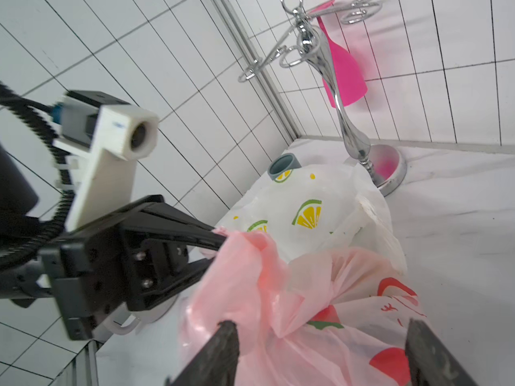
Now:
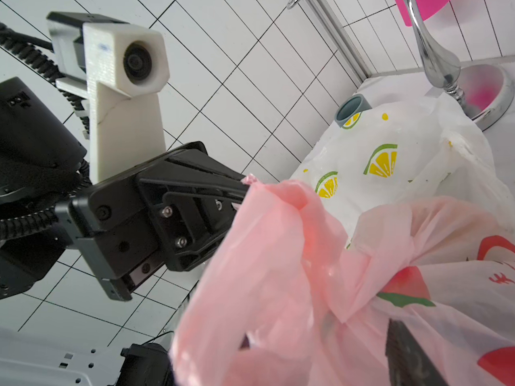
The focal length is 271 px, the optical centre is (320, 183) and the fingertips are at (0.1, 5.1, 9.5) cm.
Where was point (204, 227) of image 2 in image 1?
[168, 270]
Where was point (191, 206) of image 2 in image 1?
[160, 251]
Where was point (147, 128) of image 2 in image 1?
[124, 183]
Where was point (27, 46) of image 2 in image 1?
[28, 109]
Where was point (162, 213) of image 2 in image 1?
[137, 257]
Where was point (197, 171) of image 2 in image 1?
[172, 221]
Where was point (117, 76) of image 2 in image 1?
[124, 146]
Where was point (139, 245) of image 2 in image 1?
[109, 286]
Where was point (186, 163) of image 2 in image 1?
[162, 215]
